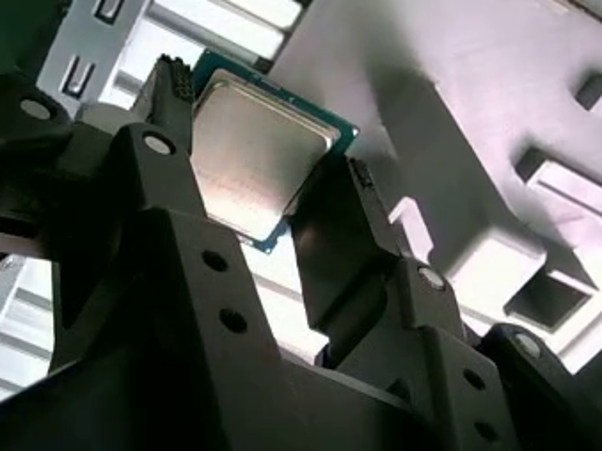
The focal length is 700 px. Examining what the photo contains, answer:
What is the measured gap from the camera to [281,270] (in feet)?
1.394

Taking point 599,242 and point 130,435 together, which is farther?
point 599,242

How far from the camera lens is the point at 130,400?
72 mm

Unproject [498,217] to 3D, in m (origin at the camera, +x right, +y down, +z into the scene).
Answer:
(0.066, -0.003, 0.248)

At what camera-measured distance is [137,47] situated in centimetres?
34.0

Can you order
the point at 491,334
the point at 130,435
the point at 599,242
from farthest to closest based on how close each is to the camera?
the point at 599,242
the point at 491,334
the point at 130,435

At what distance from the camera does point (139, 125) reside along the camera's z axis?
11.3 cm

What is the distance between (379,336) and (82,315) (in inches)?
1.87

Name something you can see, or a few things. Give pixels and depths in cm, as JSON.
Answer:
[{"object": "cpu", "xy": [261, 150], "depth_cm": 15.1}]

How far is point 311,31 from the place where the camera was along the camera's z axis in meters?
0.340

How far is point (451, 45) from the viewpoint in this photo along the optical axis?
0.349 m

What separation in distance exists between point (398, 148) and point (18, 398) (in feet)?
0.951

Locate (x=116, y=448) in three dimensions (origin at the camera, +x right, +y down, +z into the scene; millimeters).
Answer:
(-18, 21, 66)

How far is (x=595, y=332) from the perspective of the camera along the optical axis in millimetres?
473

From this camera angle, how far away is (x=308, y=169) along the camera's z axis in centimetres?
15.5

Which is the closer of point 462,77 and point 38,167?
point 38,167

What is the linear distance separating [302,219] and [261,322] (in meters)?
0.077

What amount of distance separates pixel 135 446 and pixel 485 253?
0.631 ft
